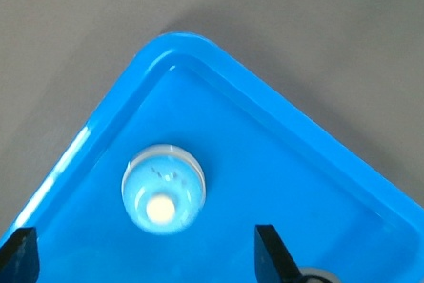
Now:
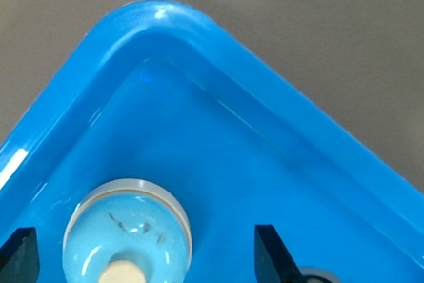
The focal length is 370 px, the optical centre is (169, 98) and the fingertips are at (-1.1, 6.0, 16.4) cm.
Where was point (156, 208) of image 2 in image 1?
[181, 164]
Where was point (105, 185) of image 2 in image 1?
[148, 148]
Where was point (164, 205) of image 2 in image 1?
[186, 162]
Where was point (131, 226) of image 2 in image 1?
[165, 175]
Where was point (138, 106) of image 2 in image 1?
[169, 96]
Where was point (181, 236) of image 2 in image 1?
[197, 181]
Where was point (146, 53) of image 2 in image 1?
[174, 64]
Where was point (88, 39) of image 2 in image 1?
[135, 59]
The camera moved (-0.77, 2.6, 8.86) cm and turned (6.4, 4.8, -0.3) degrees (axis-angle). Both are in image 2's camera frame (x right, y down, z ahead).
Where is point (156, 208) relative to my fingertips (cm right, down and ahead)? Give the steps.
Same point in image 1: (181, 164)
Lens distortion: small
Corrected for the turn = (181, 164) rotated by (-6.4, -4.8, 0.3) degrees = (149, 208)
Parallax in x = 149 − 156 = -7 px, too small to triangulate
Depth by eye ≈ 16.8 cm
Right of the camera = (x − centre x) × depth / focal length = (156 − 169) × 16.8 / 370 = -0.6 cm
Down from the camera = (y − centre y) × depth / focal length = (208 − 98) × 16.8 / 370 = 5.0 cm
Offset = (right, down, depth) − fingertips = (-0.6, 5.0, 16.8) − (-1.1, 6.0, 16.4) = (0.5, -1.0, 0.4) cm
Between the fingers? maybe
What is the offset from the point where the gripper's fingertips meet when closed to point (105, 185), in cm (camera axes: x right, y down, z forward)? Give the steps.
Same point in image 1: (148, 148)
Lens distortion: small
Corrected for the turn = (148, 148) rotated by (-6.4, -4.8, 0.3) degrees = (115, 191)
Parallax in x = 115 − 105 = 10 px
Pixels from centre = 115 − 169 = -54 px
Depth = (focal length × move right − pixels from centre × move ahead) / parallax = (370 × (-0.77) − (-54) × 8.86) / 10 = (-284.9 − (-478.44)) / 10 = 193.54 / 10 = 19.4 cm
Right of the camera = (x − centre x) × depth / focal length = (105 − 169) × 19.4 / 370 = -3.4 cm
Down from the camera = (y − centre y) × depth / focal length = (185 − 98) × 19.4 / 370 = 4.6 cm
Offset = (right, down, depth) − fingertips = (-3.4, 4.6, 19.4) − (-1.1, 6.0, 16.4) = (-2.3, -1.4, 3.0) cm
Between the fingers? no
